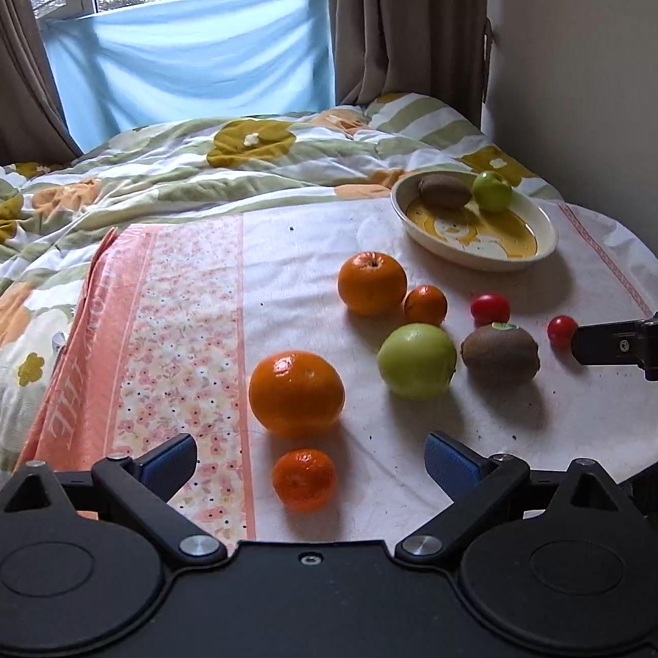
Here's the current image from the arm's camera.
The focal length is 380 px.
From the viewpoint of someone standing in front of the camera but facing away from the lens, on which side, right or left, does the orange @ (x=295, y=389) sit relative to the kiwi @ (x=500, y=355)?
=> left
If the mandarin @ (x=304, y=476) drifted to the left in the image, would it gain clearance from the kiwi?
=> yes
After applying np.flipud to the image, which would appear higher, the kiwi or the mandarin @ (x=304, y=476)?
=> the mandarin
